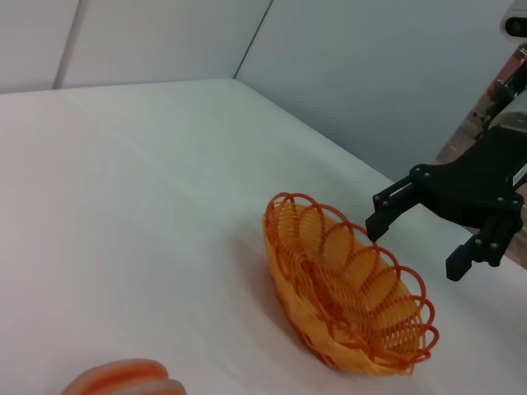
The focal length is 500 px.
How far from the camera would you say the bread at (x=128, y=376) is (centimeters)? Somewhere near 22.3 cm.
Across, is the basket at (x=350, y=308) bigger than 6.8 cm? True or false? true
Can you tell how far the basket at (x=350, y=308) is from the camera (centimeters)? 39.7 cm or so.
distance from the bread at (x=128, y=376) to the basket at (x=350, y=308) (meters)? roughly 0.217 m
